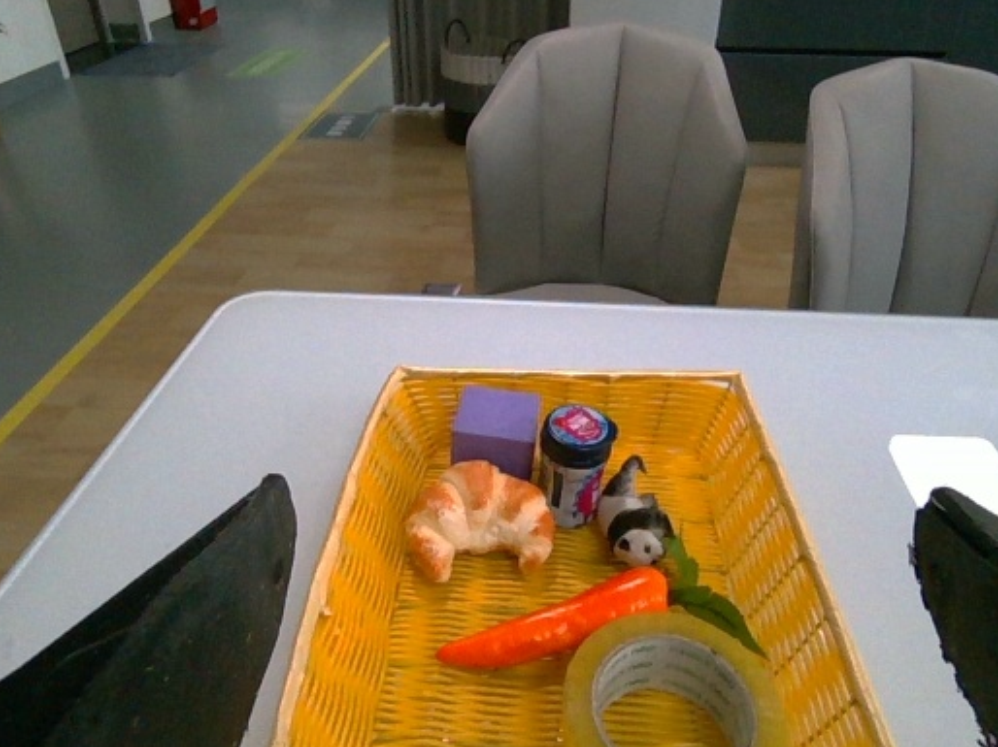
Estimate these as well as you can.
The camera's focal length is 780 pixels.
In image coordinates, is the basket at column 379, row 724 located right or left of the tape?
left
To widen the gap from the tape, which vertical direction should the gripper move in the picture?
up
